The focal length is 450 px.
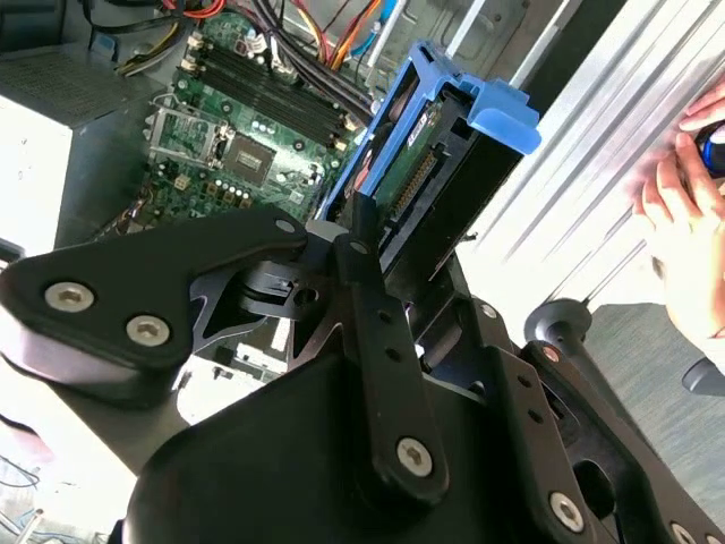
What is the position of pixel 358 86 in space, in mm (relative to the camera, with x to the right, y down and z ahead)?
(-2, -139, 340)

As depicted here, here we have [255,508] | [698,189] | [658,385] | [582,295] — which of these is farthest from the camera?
[658,385]

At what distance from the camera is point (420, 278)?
0.14 meters

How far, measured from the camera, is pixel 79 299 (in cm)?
6.7

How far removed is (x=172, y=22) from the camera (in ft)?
1.21

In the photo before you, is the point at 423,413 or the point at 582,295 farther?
the point at 582,295

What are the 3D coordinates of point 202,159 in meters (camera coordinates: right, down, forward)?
(-0.156, -0.108, 0.440)

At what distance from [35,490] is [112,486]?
2863mm

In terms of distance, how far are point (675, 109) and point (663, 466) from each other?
444 mm

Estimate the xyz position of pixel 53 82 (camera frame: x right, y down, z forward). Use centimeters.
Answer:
(-22.8, -13.9, 32.9)

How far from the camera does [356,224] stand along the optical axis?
137mm

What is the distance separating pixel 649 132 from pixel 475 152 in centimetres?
41.2

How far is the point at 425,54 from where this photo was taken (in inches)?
6.47

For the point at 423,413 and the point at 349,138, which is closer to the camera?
the point at 423,413

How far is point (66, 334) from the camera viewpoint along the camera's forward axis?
6.1 cm

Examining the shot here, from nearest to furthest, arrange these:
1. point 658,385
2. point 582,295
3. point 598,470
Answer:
point 598,470, point 582,295, point 658,385

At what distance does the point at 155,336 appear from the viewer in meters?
0.07

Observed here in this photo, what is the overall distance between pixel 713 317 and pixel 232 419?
613 mm

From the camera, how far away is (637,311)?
5.111ft

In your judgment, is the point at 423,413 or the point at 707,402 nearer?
the point at 423,413

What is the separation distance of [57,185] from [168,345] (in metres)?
0.32

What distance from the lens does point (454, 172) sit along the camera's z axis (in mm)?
121

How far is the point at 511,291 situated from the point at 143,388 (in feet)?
1.68
